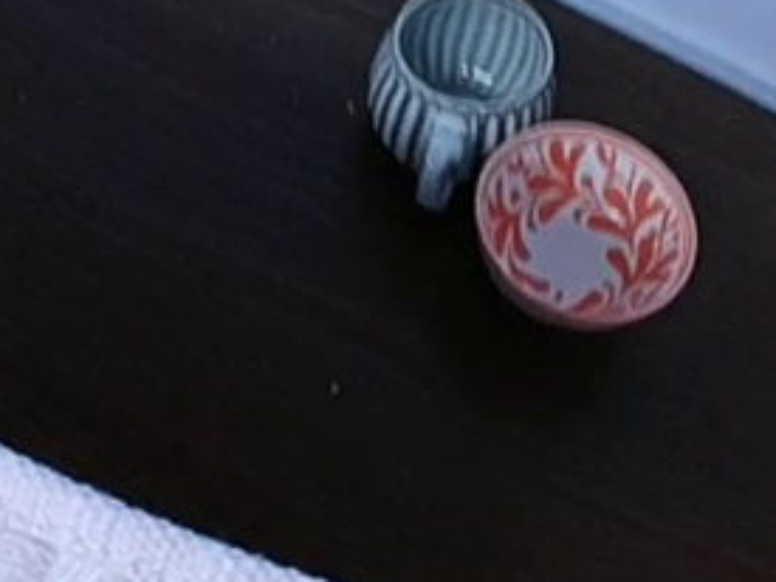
Q: Is the striped mug narrow enough for the robot's fingers, which open to 20cm? (yes/no)
A: yes
Q: The striped mug stays where it is. Does the bowl at (591, 233) need to be moved left or right to reach it?
A: left
Q: Using the striped mug as the anchor, which vertical direction in the image is the bowl at (591, 233)? Answer up or down.
A: down
